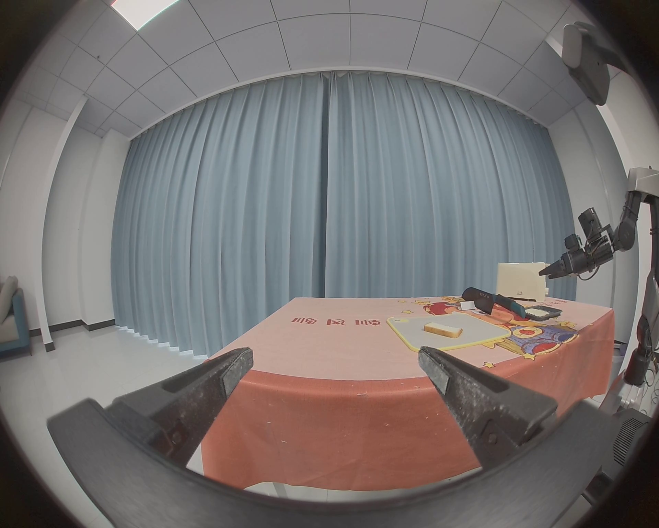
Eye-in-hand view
**Camera distance of pixel [204, 251] in feet?**
4.4

**Order pixel [197, 330] and pixel [440, 307] by distance to the camera: which is closest?**
pixel [440, 307]

**Is pixel [176, 202] out past 9.9ft from the camera? Reply YES or NO.**
NO

**Tell me the distance from the viewpoint to pixel [461, 290]. [feet]**
3.9

**I'd like to know the distance between pixel [240, 176] and pixel [461, 290]. [feet]**
6.7

**If I'm looking through this camera, how far away is pixel [240, 176] in feet?**
4.4

**If you measured straight from pixel [204, 251] to pixel [192, 401] with a ruler, what would you get in feet?**
5.5

